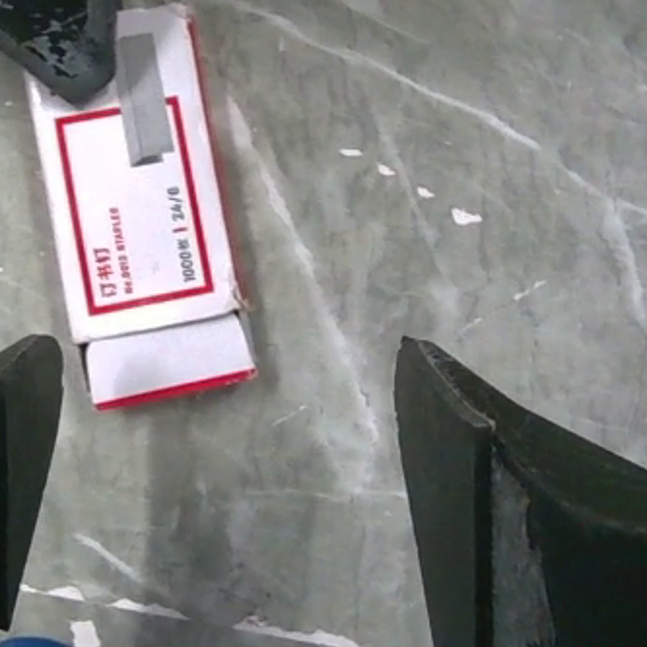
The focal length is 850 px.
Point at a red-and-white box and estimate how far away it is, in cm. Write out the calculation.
Pixel: (142, 239)
Edge pixels: (113, 81), (171, 395)
Span in pixels = √((171 - 113)² + (395 - 81)²) = 319 px
True span ≈ 6.8 cm
Distance = focal length × true span / span in pixels = 850 × 6.8 / 319 = 18.1 cm
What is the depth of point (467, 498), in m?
0.098
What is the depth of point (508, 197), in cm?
19.7
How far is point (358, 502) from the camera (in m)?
0.192
